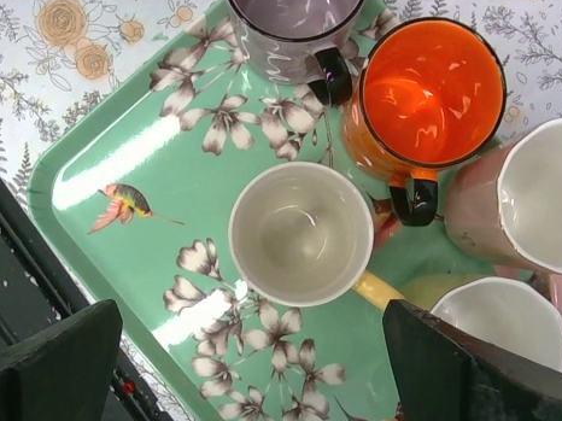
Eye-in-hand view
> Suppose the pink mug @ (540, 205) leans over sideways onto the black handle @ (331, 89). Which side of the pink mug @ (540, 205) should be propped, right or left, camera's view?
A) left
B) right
A)
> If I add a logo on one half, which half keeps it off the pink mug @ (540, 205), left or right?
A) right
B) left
B)
